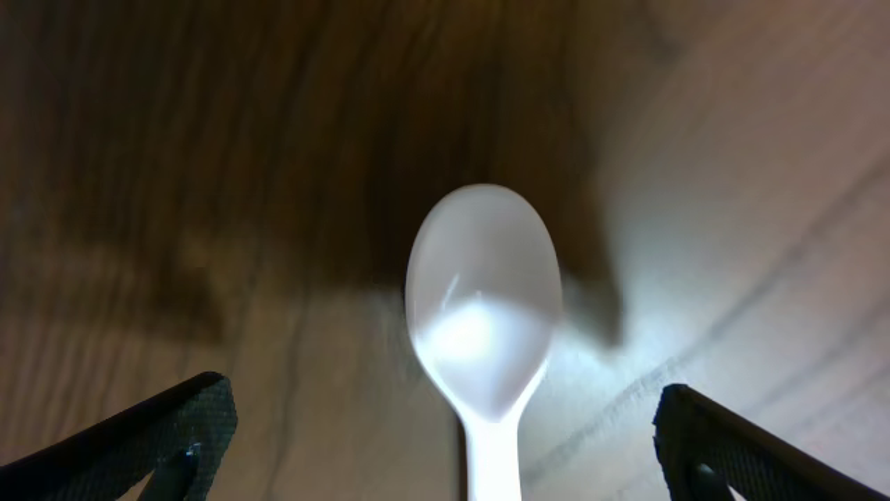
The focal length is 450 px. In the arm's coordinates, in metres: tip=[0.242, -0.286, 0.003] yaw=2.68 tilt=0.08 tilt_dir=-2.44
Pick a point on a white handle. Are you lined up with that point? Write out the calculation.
White handle: pixel (492, 454)
Going straight down, the gripper lands at: (439, 395)
Error right in the picture ≈ 0.013 m
Error up in the picture ≈ -0.020 m
Picture right, in the arm's axes = (cos(yaw), sin(yaw)) = (cos(2.68), sin(2.68)) = (-0.895, 0.445)
Picture up, in the arm's axes = (-sin(yaw), cos(yaw)) = (-0.445, -0.895)
Move = error right × picture right + error up × picture up = 0.013 × (-0.895, 0.445) + (-0.020) × (-0.445, -0.895) = (-0.003, 0.024) m
New position = tip + move = (0.242, -0.286) + (-0.003, 0.024) = (0.239, -0.262) m
Distance to move = √((-0.003)² + 0.024²) = 0.024 m
Lined up (within 0.02 m)? 0.024 ≥ 0.02, so no
